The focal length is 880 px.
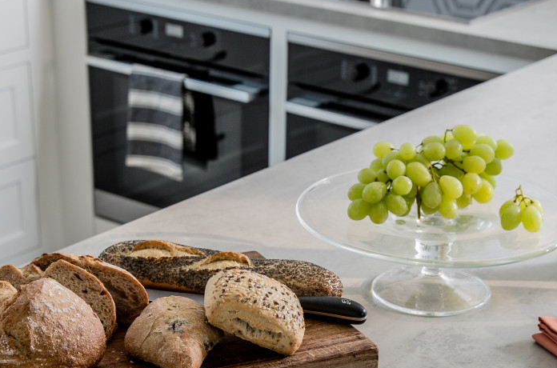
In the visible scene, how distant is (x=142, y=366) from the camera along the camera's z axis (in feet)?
2.73

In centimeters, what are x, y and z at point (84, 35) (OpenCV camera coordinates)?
(-63, -48, 285)

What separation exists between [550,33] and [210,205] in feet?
3.90

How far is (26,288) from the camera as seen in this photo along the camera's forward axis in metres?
0.82

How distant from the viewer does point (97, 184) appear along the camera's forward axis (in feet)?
9.94

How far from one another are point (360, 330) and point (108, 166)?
212 centimetres

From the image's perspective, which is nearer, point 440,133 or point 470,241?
point 470,241

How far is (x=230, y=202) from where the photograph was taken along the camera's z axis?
1.31 metres

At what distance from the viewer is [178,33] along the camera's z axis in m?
2.65

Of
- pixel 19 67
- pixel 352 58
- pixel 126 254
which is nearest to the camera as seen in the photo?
pixel 126 254

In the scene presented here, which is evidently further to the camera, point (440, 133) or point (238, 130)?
point (238, 130)

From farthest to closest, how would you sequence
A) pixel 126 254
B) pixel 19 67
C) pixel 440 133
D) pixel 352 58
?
pixel 19 67 > pixel 352 58 > pixel 440 133 > pixel 126 254

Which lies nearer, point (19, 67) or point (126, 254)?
point (126, 254)

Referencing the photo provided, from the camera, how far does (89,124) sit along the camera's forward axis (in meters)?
2.95

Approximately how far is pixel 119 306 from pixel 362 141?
28.4 inches

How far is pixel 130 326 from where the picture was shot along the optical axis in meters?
0.86

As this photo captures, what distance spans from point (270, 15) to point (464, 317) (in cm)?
157

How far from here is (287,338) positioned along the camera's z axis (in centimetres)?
85

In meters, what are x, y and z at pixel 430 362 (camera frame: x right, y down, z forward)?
(0.16, 0.19, 0.92)

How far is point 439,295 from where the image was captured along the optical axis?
1.05 m

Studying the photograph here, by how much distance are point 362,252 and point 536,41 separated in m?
1.28

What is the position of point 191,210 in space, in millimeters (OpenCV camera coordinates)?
(-127, 38, 1279)

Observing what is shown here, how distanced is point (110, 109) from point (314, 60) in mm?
831
